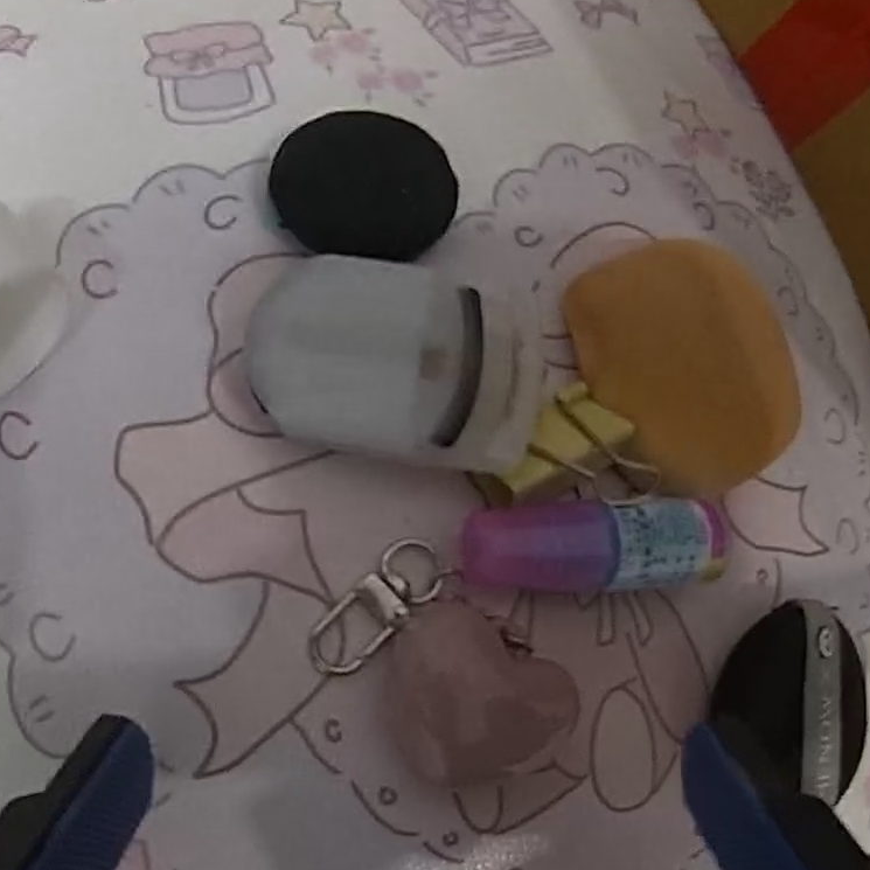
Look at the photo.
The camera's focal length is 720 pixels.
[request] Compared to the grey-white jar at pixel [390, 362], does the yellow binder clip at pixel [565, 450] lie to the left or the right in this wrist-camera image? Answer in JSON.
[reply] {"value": "right"}
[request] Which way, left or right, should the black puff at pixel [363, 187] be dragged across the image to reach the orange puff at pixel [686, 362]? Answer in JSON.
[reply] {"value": "right"}
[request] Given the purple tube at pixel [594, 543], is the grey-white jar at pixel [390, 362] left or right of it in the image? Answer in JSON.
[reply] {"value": "left"}
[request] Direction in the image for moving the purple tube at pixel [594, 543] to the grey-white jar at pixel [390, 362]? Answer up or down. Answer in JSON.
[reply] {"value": "up"}
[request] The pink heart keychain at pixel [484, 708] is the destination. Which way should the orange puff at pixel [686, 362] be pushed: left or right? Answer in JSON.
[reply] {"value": "left"}
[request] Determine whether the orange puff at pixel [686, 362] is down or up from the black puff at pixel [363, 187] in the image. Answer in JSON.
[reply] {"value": "down"}
